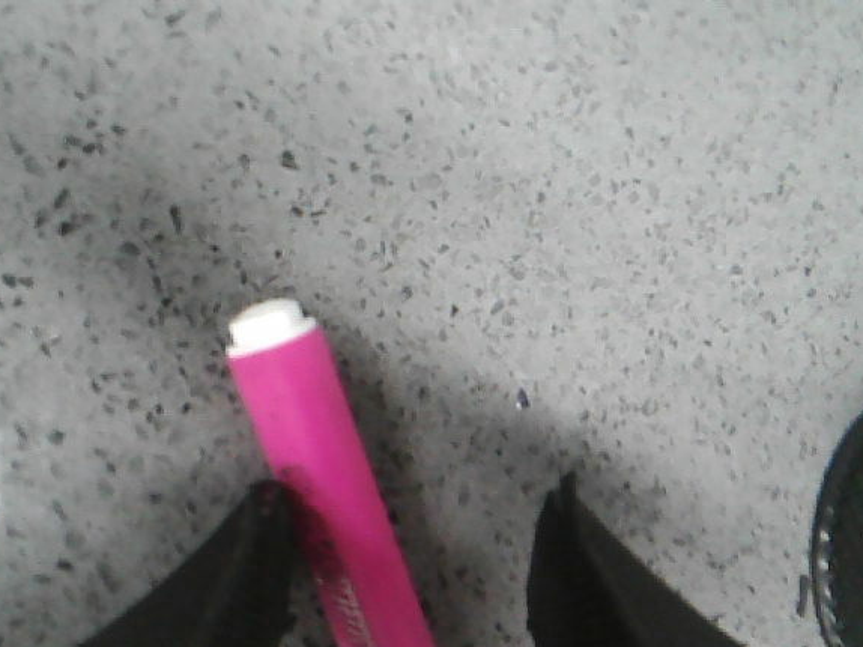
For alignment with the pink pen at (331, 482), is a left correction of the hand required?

yep

